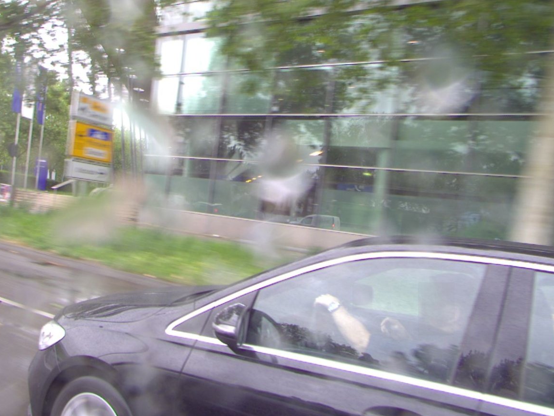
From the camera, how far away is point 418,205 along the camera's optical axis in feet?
58.0

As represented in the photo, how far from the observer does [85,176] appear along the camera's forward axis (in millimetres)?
12521

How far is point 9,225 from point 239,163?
10331 millimetres

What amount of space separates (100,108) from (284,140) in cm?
1664

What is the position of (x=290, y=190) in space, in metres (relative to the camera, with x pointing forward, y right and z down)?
(39.22, 1.04, -1.35)

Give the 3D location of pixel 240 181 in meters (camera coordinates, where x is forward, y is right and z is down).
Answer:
(74.66, -6.00, -4.07)

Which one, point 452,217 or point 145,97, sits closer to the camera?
point 145,97

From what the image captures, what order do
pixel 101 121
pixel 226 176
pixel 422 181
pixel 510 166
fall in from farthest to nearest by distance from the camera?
pixel 226 176 > pixel 422 181 > pixel 510 166 > pixel 101 121

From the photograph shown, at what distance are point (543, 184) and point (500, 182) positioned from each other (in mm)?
9455

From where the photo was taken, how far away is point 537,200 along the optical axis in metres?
7.86

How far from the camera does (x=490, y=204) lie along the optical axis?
54.8 ft

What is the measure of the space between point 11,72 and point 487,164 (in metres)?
17.8

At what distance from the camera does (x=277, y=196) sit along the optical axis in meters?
39.1

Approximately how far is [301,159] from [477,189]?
21.2ft

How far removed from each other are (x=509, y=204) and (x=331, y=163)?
6.34m

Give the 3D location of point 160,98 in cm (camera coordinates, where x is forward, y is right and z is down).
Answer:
(1312, -331, -296)

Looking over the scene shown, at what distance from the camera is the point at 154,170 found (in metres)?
13.3

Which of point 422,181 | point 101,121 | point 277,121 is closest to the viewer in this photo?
point 101,121

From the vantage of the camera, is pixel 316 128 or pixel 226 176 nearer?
pixel 316 128

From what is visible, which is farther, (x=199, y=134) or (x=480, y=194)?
(x=199, y=134)

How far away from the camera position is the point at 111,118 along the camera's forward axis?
43.2 ft

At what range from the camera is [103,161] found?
513 inches

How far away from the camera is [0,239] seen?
1125 cm
